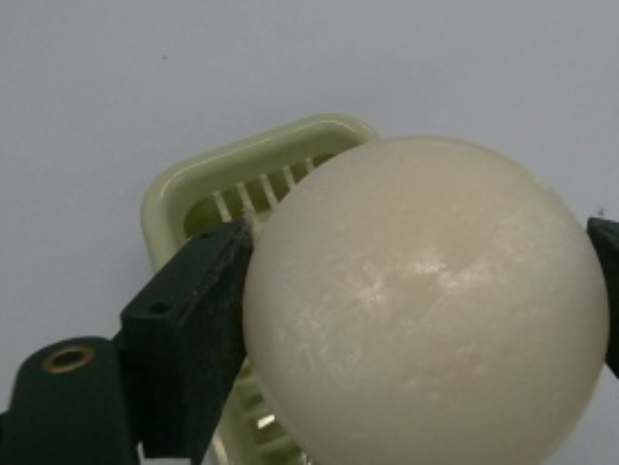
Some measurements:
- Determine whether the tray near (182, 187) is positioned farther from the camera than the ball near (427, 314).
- yes
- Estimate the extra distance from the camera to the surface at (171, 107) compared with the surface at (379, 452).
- The surface at (171, 107) is 154 millimetres farther back.
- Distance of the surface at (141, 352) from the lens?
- 69 millimetres from the camera.
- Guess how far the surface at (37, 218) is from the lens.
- I'd say 201 millimetres.
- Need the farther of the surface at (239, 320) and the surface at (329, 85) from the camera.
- The surface at (329, 85).
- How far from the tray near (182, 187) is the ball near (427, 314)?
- My estimate is 116 millimetres.
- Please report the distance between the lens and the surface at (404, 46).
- 234 millimetres.
